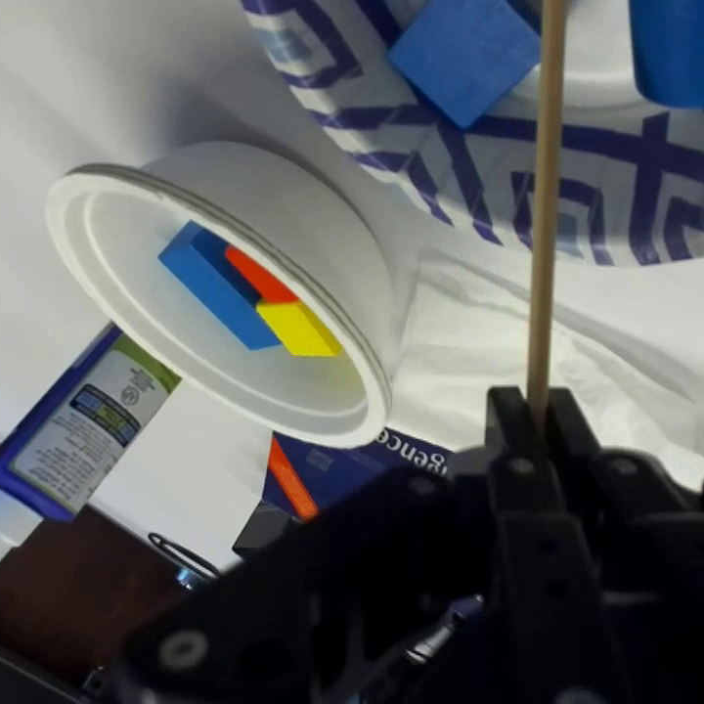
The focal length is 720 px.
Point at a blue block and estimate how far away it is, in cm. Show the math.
Position in the image: (194, 255)
Edges: (176, 236), (273, 331)
Apparent size = sqrt((273 - 176)^2 + (331 - 236)^2) = 136 px
Actual size: about 5.6 cm
Depth = focal length * actual size / apparent size = 720 * 5.6 / 136 = 29.6 cm
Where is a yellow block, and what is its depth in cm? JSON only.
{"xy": [307, 338], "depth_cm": 30.2}
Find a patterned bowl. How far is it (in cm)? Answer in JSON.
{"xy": [685, 179], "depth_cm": 17.8}
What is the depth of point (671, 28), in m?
0.149
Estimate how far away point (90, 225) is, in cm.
28.9
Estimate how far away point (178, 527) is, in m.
1.153
